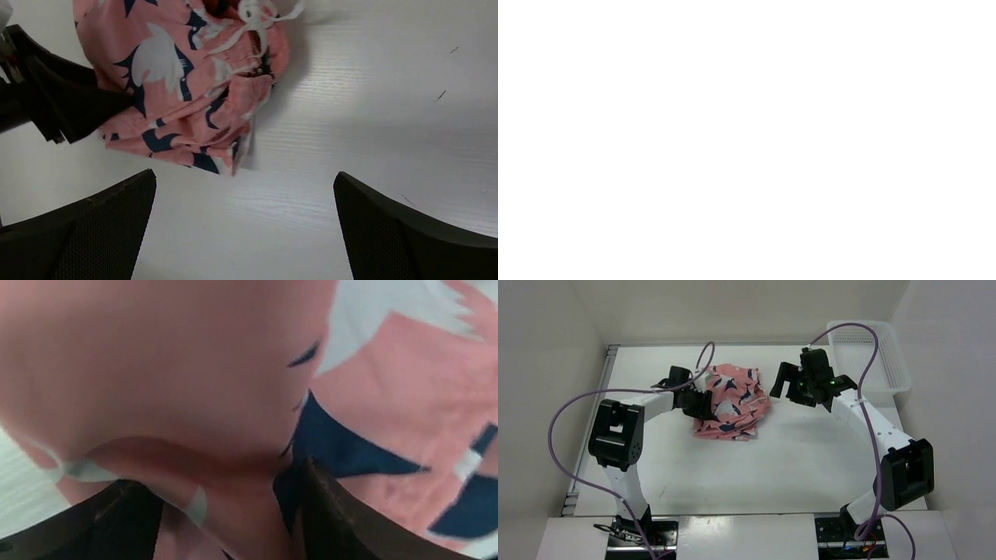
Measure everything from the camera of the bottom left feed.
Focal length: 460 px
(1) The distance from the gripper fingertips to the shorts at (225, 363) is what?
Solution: ~4.1 cm
